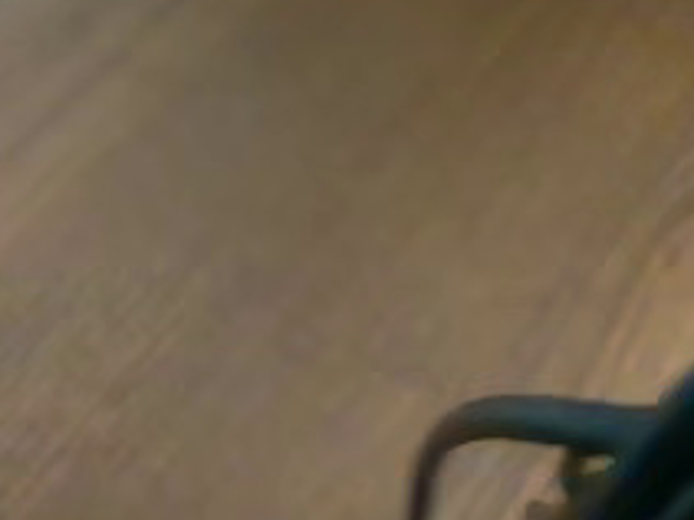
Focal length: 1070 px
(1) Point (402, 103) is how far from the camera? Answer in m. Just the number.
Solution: 0.546
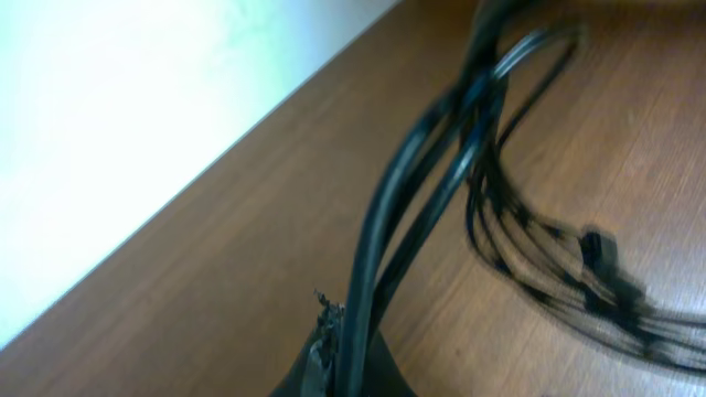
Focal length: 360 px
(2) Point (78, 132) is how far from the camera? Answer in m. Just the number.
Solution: 0.418
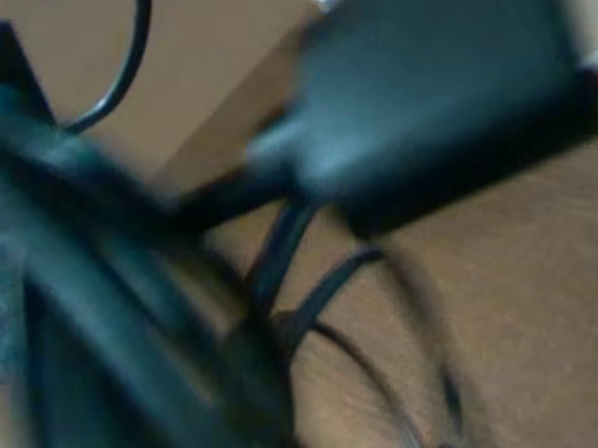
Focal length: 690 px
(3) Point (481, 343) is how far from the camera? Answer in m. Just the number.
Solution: 0.381
